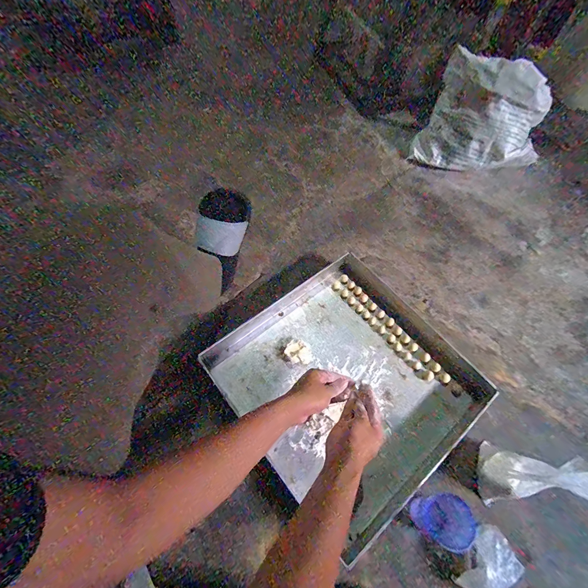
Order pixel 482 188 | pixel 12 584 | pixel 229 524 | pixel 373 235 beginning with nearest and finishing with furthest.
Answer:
pixel 12 584 < pixel 229 524 < pixel 373 235 < pixel 482 188

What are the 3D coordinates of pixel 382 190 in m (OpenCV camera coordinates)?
(0.291, -0.343, 1.046)

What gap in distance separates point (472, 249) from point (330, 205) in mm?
441

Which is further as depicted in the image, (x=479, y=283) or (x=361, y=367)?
(x=479, y=283)

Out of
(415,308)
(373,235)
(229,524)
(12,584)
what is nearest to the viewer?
(12,584)

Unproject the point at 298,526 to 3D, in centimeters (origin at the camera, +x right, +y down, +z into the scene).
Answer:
(0.6, 29.7, 40.5)

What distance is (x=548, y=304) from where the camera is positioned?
2.821ft

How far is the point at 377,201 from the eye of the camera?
1.018 meters

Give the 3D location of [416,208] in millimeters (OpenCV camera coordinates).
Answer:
(392, -272, 1010)

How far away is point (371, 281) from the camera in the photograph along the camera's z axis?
0.836m

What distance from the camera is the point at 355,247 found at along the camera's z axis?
912mm

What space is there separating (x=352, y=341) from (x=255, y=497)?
1.379 feet

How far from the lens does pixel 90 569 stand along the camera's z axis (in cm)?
29.6

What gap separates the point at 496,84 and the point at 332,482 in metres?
1.113

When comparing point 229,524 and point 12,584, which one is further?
point 229,524

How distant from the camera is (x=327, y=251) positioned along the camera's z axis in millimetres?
909

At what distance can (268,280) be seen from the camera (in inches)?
32.75

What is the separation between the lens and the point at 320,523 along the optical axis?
0.406 meters

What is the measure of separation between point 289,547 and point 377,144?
1.170m

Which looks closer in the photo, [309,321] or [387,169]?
[309,321]

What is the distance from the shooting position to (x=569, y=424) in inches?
27.78

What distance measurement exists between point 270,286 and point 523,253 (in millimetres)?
752

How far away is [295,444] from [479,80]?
111.2 cm
